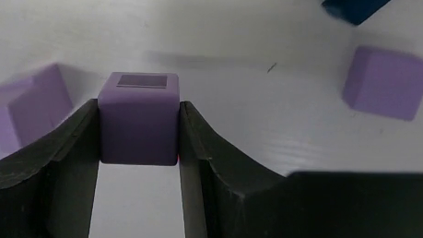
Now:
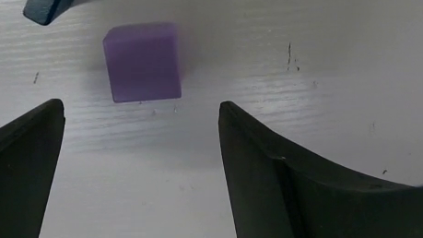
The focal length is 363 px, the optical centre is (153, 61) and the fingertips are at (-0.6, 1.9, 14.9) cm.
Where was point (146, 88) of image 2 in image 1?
[388, 102]
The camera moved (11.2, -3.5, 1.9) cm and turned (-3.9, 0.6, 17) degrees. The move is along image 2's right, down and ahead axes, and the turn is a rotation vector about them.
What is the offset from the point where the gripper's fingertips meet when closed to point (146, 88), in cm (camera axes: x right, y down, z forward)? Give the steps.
In image 1: (388, 102)
Lens distortion: small
With the camera's turn undone = (388, 102) rotated by (3.9, -0.6, -17) degrees = (381, 8)
Shift in x = 381 − 146 = 235 px
Pixels from centre = 381 − 153 = 228 px
Depth = (focal length × move right − pixels from centre × move ahead) / shift = (363 × 11.2 − 228 × 1.9) / 235 = (4065.6 − 433.2) / 235 = 3632.4 / 235 = 15.5 cm
Right of the camera = (x − centre x) × depth / focal length = (146 − 153) × 15.5 / 363 = -0.3 cm
Down from the camera = (y − centre y) × depth / focal length = (88 − 61) × 15.5 / 363 = 1.2 cm
Offset = (right, down, depth) − fingertips = (-0.3, 1.2, 15.5) − (-0.6, 1.9, 14.9) = (0.3, -0.7, 0.6) cm
Between the fingers? maybe
